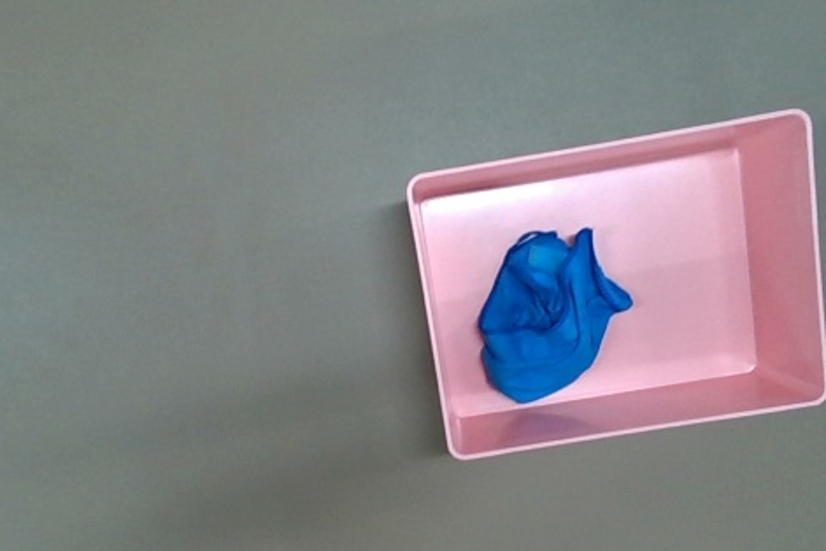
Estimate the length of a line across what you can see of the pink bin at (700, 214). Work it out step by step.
True span ≈ 33.4 cm
Edges: (429, 318), (818, 254)
Span in pixels = √((818 − 429)² + (318 − 254)²) = 394 px
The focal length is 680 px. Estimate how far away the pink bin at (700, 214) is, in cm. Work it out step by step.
Distance = focal length × true span ÷ span in pixels = 680 × 33.4 ÷ 394 = 57.6 cm
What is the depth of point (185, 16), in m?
0.626
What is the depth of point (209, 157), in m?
0.646
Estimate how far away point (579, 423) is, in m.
0.610
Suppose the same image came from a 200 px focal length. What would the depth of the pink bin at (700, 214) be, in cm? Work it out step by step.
Distance = focal length × true span ÷ span in pixels = 200 × 33.4 ÷ 394 = 17.0 cm
